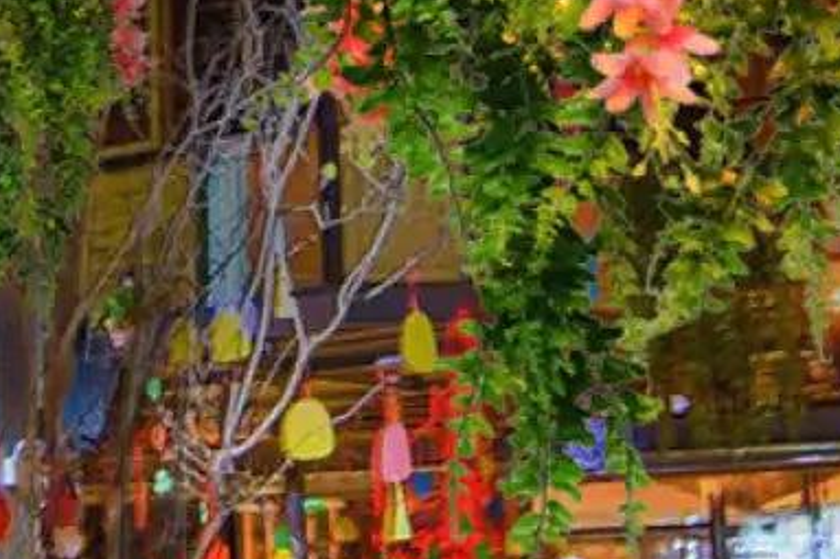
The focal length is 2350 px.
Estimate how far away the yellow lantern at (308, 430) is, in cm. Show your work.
Endpoints: (307, 395), (307, 466)
Physical size ≈ 23.8 cm
Size in pixels = 466 - 395 = 71 px
Distance = focal length · physical size / size in pixels = 2350 · 23.8 / 71 = 787.7 cm
